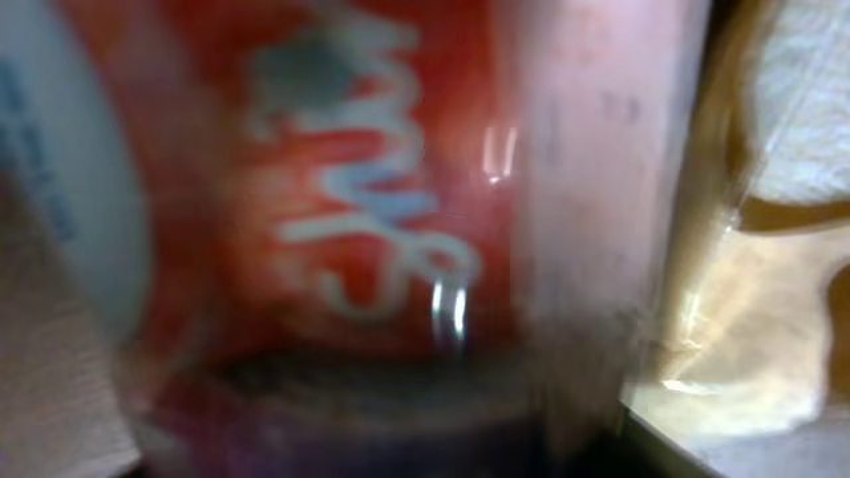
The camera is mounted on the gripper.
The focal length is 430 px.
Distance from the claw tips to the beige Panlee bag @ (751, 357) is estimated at 6.9 centimetres.
